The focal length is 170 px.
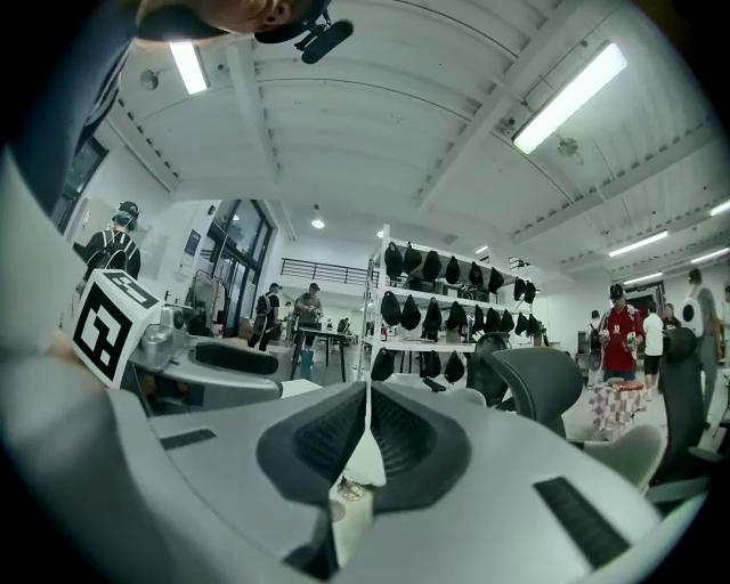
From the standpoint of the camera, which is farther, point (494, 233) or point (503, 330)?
point (494, 233)

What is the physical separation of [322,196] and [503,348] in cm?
242.9

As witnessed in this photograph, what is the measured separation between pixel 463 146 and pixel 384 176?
971mm

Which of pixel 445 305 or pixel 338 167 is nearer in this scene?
pixel 445 305

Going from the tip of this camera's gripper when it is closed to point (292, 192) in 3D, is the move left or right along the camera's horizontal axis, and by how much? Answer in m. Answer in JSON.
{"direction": "left", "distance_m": 0.952}

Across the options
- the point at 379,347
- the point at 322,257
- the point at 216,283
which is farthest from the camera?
the point at 322,257

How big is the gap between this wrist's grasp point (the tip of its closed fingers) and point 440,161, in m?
2.23

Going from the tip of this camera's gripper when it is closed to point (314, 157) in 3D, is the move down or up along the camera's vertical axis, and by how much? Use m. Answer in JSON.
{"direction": "up", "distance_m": 1.627}

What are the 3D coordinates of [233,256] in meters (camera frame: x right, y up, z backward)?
(-3.822, 1.085, -4.113)

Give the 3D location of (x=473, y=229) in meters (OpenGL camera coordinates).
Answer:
(1.696, 1.032, -2.414)

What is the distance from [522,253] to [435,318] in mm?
2958

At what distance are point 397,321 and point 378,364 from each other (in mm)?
335

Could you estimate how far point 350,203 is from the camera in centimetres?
208.4

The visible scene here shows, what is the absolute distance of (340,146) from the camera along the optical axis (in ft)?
4.90

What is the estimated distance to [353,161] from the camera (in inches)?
66.27

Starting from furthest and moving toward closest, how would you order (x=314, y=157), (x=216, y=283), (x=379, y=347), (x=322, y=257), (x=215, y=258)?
(x=322, y=257) > (x=215, y=258) > (x=216, y=283) > (x=314, y=157) > (x=379, y=347)

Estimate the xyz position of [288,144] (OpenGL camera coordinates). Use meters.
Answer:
(-0.871, 1.638, -1.429)

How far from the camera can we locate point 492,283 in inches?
60.65

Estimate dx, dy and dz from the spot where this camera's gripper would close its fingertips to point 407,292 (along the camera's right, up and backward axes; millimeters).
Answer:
(315, 65, -1205)

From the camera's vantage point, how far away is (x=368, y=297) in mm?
1878

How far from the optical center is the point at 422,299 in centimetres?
137.9

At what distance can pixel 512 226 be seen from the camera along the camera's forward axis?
2271 mm

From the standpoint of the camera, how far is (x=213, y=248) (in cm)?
337.4

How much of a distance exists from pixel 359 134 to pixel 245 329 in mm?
5409

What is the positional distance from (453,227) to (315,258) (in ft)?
14.54

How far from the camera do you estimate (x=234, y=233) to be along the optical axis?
3928mm
